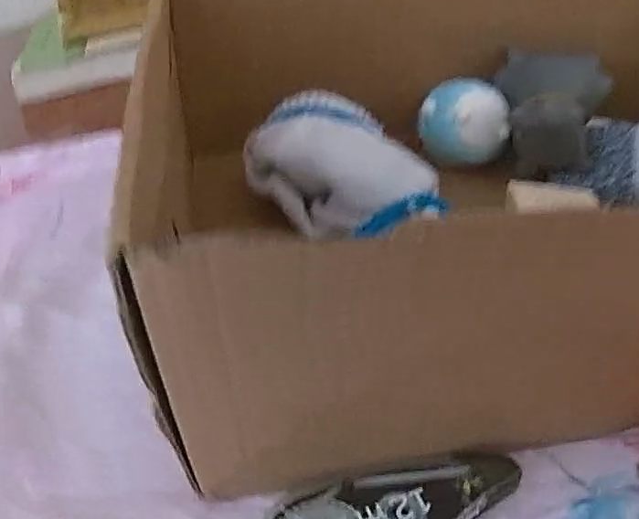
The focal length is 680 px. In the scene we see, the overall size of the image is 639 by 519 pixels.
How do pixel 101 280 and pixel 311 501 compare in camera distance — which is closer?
pixel 311 501

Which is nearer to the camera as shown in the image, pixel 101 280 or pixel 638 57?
pixel 101 280

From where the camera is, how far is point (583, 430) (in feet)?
0.701

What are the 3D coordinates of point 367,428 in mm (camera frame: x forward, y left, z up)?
(190, -13, -48)

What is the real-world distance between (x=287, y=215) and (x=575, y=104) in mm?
146

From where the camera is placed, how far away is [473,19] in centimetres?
33.5

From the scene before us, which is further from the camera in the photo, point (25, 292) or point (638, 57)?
point (638, 57)

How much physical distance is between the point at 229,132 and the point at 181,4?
0.077 m

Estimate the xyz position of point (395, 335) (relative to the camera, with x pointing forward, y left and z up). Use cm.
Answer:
(16.3, -1.8, -1.8)

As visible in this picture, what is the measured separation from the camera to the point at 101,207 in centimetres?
33.5

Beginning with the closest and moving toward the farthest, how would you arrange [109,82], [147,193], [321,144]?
[147,193] → [321,144] → [109,82]

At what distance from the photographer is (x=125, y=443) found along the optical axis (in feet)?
0.745

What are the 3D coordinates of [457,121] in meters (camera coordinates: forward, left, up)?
(0.321, -0.065, 0.068)

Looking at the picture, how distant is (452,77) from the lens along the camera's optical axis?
1.165 feet

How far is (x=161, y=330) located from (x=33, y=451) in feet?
0.358

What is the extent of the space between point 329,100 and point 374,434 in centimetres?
18.0

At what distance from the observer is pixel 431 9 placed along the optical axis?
1.077ft

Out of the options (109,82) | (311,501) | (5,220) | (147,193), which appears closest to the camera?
(147,193)

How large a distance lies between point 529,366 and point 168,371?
0.097 m

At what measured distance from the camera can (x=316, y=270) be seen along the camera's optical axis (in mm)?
146

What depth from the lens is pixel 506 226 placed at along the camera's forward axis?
143 millimetres

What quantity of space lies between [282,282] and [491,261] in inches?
1.84

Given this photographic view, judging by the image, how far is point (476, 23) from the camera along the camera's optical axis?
33.6 cm
